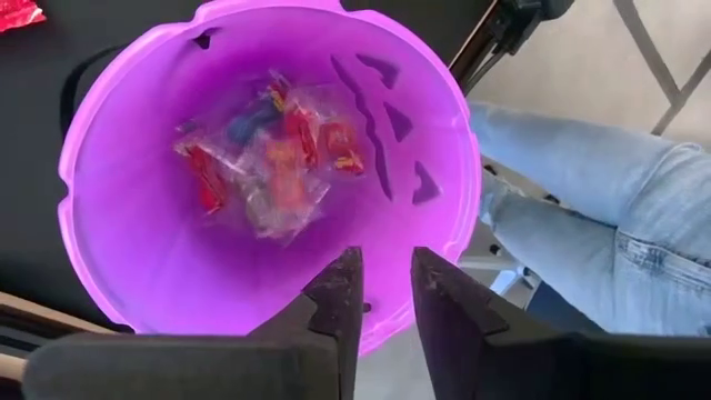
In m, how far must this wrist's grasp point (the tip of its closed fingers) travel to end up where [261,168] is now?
0.16

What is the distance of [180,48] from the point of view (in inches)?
5.38

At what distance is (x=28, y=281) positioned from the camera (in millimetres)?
244

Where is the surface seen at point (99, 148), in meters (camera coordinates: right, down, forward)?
(-0.099, -0.021, 0.136)

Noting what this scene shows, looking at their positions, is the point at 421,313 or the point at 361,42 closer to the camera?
the point at 421,313

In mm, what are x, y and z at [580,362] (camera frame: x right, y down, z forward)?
(24, 17, 38)

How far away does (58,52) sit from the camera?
213 millimetres

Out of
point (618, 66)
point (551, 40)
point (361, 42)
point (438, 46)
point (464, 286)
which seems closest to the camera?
point (464, 286)

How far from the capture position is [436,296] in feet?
0.26

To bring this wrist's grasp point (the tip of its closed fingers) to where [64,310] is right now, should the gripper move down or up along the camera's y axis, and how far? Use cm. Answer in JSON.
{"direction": "down", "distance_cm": 5.9}

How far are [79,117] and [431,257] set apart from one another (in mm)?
125

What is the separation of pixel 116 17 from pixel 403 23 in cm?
19.8

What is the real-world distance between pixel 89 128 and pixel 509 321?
0.14 meters

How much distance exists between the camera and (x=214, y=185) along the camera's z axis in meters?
0.24

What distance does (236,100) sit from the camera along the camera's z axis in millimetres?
232

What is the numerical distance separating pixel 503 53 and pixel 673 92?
75.83 inches

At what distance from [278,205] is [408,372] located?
4.756 feet

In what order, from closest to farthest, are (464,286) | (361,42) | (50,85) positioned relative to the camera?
(464,286)
(361,42)
(50,85)

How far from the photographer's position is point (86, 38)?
0.709 ft

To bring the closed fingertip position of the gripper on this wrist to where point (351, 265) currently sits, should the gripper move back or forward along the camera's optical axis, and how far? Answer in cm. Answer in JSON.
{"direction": "back", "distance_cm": 1.9}

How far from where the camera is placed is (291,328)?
0.06 meters

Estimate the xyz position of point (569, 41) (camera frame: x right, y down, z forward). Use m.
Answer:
(0.793, -0.605, 1.336)

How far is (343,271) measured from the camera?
8.5 centimetres

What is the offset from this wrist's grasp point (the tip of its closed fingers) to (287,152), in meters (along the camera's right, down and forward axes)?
(-0.059, -0.054, 0.138)

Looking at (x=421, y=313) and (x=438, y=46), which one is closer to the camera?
(x=421, y=313)

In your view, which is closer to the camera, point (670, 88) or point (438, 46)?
point (438, 46)

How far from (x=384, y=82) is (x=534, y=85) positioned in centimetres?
136.7
